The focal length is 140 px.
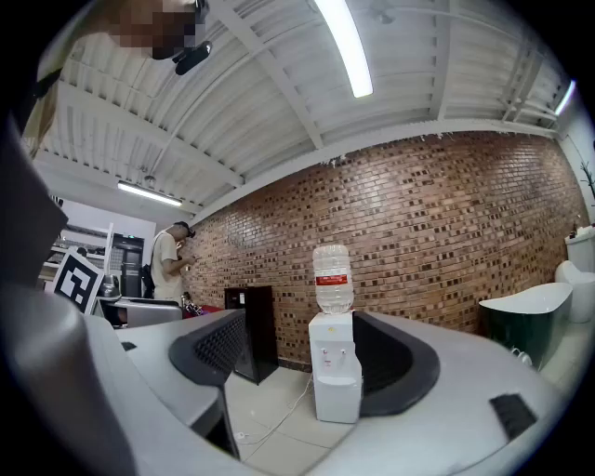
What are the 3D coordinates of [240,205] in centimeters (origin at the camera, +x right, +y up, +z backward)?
(-95.5, 56.0, -215.9)

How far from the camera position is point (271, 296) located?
158.3cm

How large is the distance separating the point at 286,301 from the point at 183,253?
316.6 cm

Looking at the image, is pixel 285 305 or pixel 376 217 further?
pixel 285 305

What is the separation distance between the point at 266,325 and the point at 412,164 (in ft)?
7.764

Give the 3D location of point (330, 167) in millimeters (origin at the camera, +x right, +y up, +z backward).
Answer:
(382, 874, -1561)

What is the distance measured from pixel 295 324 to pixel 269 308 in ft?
1.147

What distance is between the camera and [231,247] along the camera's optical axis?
209.2 cm

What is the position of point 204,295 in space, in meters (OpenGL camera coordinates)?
(-1.770, -1.038, -2.265)

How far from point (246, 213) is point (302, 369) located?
7.230 feet

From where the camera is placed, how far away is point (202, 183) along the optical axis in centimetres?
227.8

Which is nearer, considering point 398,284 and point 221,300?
point 398,284

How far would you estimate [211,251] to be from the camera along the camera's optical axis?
7.692ft

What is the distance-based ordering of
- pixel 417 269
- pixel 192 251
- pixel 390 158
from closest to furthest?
1. pixel 417 269
2. pixel 390 158
3. pixel 192 251

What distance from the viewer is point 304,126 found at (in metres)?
1.390

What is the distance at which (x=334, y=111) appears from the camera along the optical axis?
1314 mm

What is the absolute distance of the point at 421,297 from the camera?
95.3 cm

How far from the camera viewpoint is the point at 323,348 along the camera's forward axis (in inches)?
28.03

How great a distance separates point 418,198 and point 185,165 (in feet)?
10.530

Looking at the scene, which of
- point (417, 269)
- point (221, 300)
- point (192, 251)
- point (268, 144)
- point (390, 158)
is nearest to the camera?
point (417, 269)

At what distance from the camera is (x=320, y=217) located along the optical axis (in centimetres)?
151.3

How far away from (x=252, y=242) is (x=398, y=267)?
1.746m

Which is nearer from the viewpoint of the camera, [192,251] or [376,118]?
[376,118]
